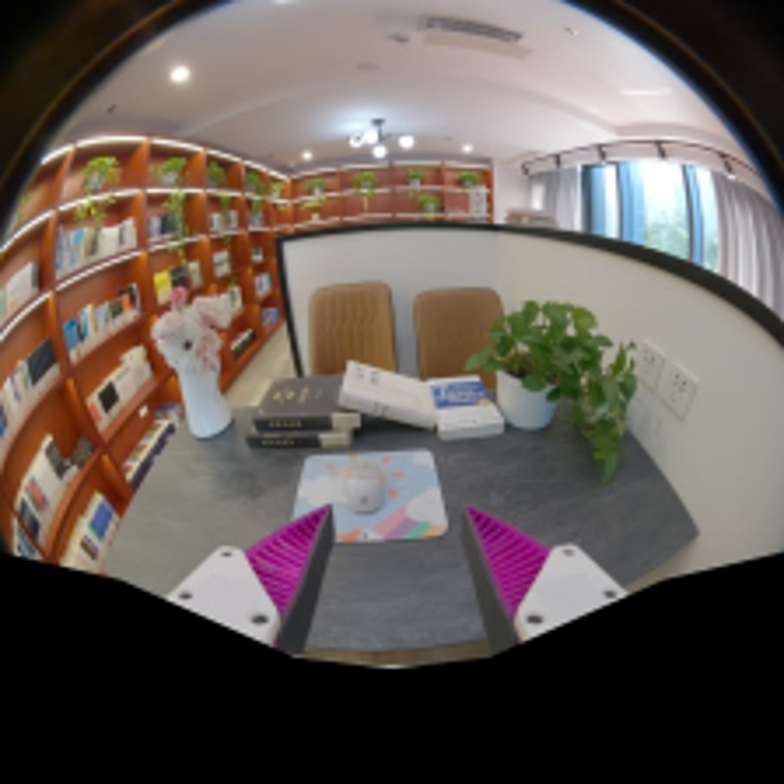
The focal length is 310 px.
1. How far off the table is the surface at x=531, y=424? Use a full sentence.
Relative to the table, the height of the surface at x=531, y=424 is 0.7 inches.
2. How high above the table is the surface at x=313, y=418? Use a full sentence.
Relative to the table, the height of the surface at x=313, y=418 is 2.4 inches.
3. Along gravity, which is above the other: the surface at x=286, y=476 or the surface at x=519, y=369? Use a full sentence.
Of the surface at x=286, y=476 and the surface at x=519, y=369, the surface at x=519, y=369 is higher.
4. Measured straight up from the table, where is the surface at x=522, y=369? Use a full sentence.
Relative to the table, the height of the surface at x=522, y=369 is 5.3 inches.
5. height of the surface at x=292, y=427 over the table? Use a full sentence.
The surface at x=292, y=427 is 1.7 inches above the table.
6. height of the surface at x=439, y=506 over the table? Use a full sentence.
Relative to the table, the height of the surface at x=439, y=506 is 0.0 inches.
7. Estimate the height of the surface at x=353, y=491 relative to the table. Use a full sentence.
Relative to the table, the height of the surface at x=353, y=491 is 1.0 inches.
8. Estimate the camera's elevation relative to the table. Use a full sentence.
The lens's height over the table is 16.3 inches.
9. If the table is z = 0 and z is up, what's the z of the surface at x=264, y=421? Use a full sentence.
The surface at x=264, y=421 is 2.4 inches above the table.
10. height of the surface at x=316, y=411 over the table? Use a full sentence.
The surface at x=316, y=411 is 2.7 inches above the table.
